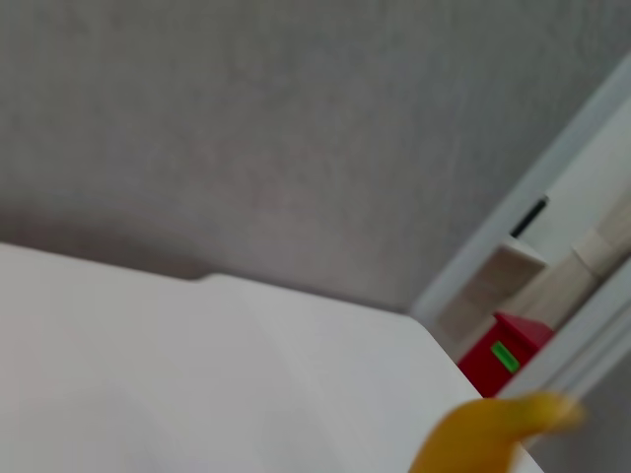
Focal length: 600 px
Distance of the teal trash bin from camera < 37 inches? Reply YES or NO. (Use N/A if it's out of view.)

N/A

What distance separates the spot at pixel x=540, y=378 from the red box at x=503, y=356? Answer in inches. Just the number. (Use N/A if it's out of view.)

35.4

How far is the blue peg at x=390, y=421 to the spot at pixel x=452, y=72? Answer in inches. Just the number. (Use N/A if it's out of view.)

N/A

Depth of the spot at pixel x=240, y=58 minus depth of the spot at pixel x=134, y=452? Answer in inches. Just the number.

4.3

